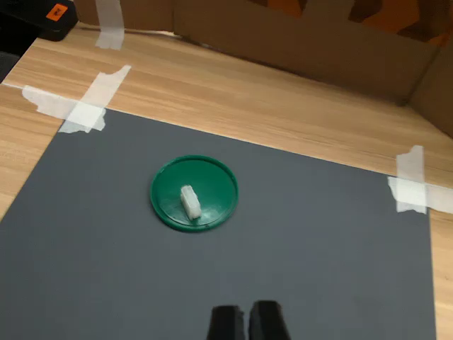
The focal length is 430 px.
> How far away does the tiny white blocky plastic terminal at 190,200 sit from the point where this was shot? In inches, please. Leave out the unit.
16.0
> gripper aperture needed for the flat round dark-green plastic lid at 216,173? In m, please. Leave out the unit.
0.090
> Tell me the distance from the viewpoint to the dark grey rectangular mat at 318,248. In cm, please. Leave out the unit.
41.5
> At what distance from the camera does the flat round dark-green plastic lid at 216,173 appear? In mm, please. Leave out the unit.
452
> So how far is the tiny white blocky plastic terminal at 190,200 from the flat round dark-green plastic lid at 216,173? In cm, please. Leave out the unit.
5.8
